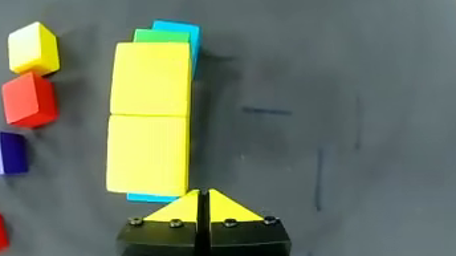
If I exchange the positions of the placed yellow cube at pixel (150, 80) and the purple cube at pixel (0, 150), which way does the purple cube at pixel (0, 150) travel in this photo, right or left? right
If a cursor that belongs on the red cube at pixel (29, 106) sat on the placed yellow cube at pixel (150, 80) instead, which way would it be off, left or right? right
